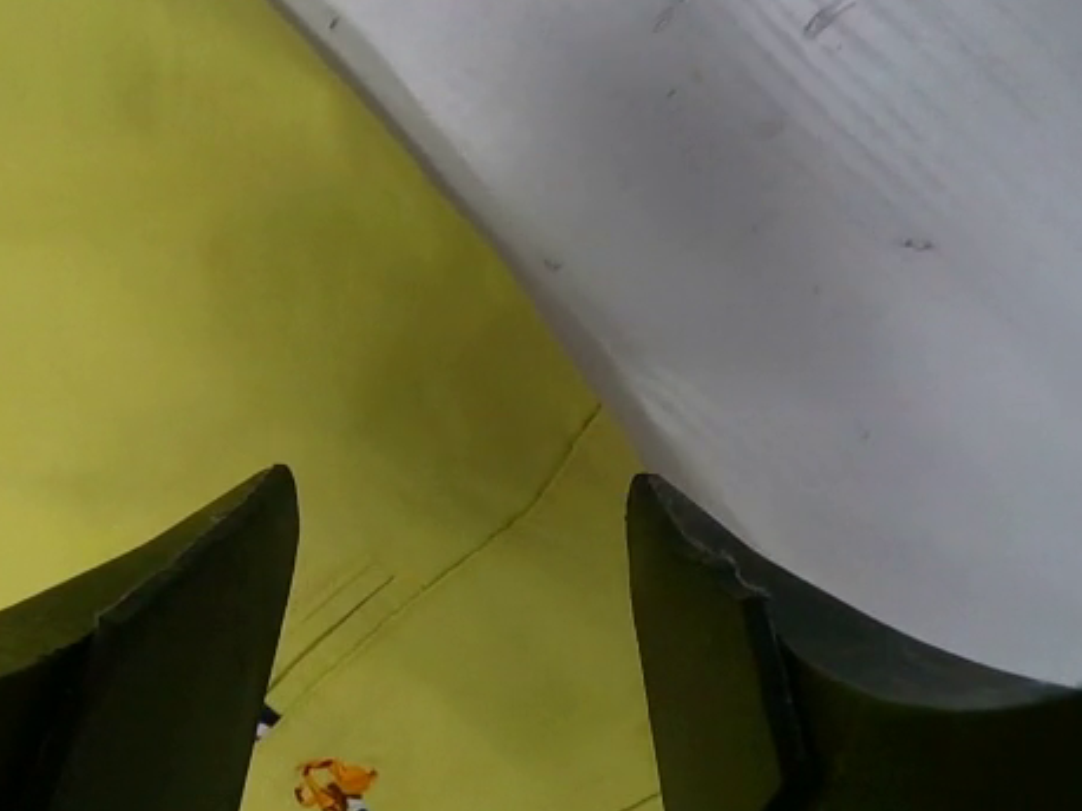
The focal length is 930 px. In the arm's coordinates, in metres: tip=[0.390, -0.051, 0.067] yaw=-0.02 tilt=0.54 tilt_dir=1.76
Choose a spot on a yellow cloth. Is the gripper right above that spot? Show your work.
Yellow cloth: at (90, 255)
Spot straight below the gripper: (495, 395)
Error right in the image ~ -0.082 m
Error up in the image ~ 0.028 m
Image right, in the arm's axes = (cos(yaw), sin(yaw)) = (cos(-0.02), sin(-0.02)) = (1.000, -0.020)
Image up, in the arm's axes = (-sin(yaw), cos(yaw)) = (0.020, 1.000)
Move = error right * image right + error up * image up = -0.082 * (1.000, -0.020) + 0.028 * (0.020, 1.000) = (-0.081, 0.030) m
Target = tip + move = (0.390, -0.051) + (-0.081, 0.030) = (0.309, -0.021) m
Length of the move = sqrt((-0.081)**2 + 0.030**2) = 0.086 m
Lined up (within 0.02 m)? 0.086 >= 0.02, so no
